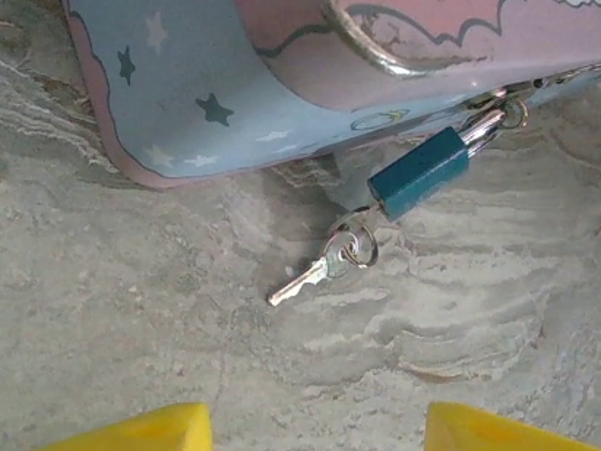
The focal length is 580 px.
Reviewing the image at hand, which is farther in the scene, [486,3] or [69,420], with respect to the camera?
[69,420]

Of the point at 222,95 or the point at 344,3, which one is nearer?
the point at 344,3

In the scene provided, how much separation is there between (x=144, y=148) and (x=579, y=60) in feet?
0.275

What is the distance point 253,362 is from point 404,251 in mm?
62

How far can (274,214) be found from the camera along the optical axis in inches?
5.80

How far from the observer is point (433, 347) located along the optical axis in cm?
17.4

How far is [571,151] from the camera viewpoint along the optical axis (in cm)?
24.9

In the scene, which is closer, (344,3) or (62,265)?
(344,3)

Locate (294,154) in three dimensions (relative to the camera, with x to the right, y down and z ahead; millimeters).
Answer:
(-1, -17, 136)

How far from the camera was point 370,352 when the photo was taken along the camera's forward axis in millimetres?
159

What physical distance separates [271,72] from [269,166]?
0.071 meters

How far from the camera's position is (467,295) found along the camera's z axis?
0.188 metres

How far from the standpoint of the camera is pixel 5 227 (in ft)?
0.358

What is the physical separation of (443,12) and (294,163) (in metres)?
0.081

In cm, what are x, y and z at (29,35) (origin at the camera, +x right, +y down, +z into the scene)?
(-5.6, -3.9, 11.8)

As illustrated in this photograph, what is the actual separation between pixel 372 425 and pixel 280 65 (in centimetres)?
11.1

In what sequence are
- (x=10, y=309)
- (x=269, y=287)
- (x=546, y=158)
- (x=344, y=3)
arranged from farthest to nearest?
(x=546, y=158), (x=269, y=287), (x=10, y=309), (x=344, y=3)

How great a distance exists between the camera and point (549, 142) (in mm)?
239

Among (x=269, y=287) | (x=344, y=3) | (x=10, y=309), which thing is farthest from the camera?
(x=269, y=287)

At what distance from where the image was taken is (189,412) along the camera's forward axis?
8.6 cm

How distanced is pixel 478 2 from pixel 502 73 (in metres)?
0.013

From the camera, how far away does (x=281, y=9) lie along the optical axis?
0.069 m

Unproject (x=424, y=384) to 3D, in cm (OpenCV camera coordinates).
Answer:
(3.7, 4.7, 16.9)
